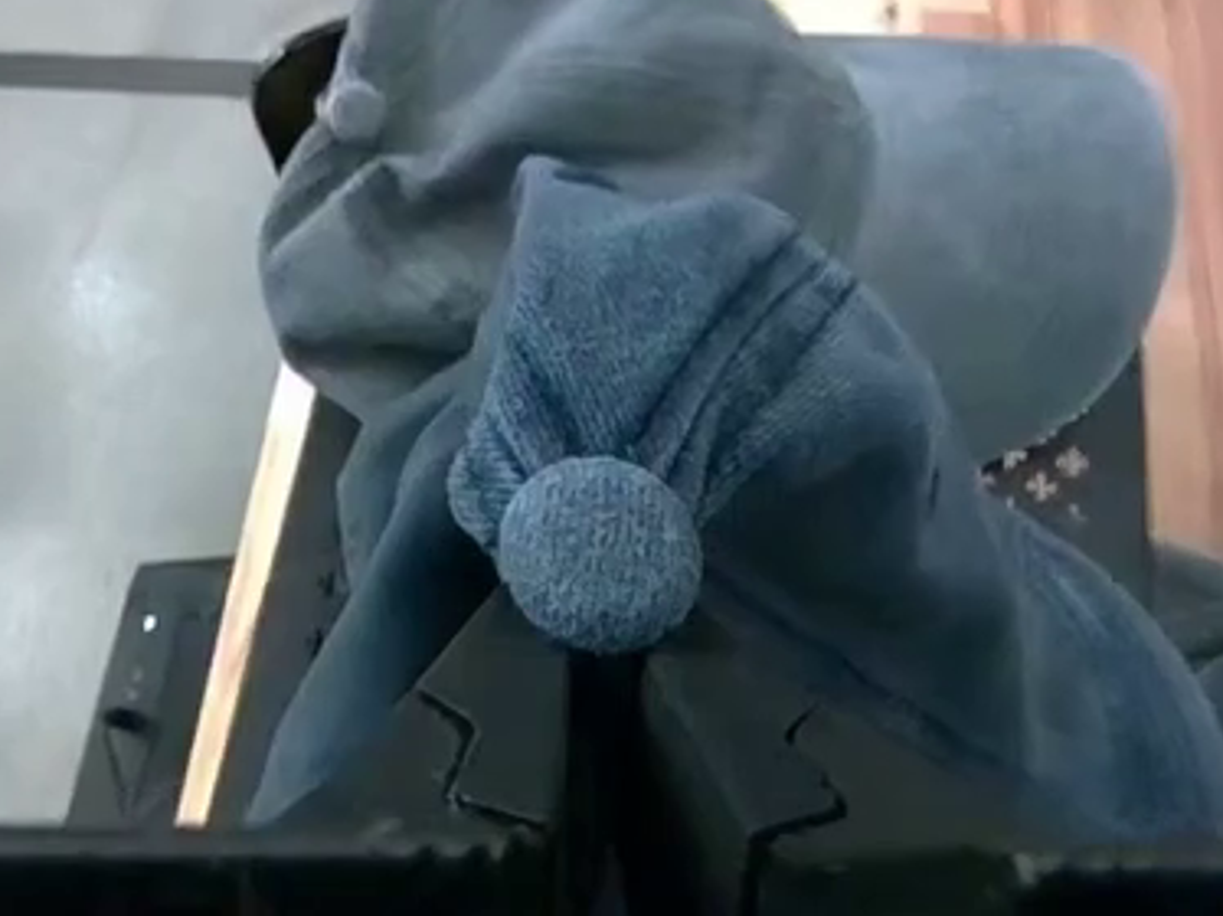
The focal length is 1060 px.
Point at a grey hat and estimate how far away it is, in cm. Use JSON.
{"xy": [567, 34], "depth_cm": 25.9}
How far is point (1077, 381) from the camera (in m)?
0.264
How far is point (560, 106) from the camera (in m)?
0.255
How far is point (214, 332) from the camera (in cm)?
149.9
